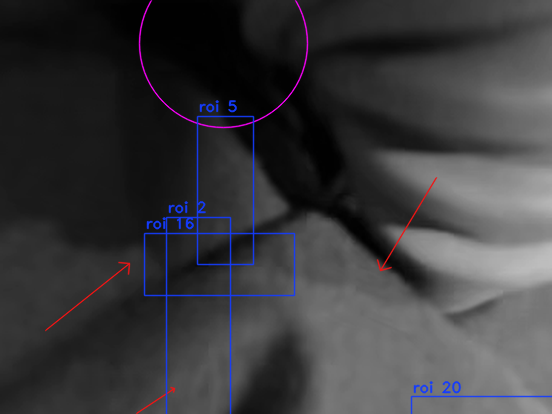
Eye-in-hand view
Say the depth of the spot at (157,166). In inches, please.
3
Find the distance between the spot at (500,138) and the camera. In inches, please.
3
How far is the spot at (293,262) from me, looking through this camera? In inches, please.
3
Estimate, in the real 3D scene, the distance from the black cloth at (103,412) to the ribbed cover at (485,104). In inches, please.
3
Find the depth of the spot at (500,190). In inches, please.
3
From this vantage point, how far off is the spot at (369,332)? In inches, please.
3
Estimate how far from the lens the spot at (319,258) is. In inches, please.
3
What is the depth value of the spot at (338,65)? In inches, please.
3
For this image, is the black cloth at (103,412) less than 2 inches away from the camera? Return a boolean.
False
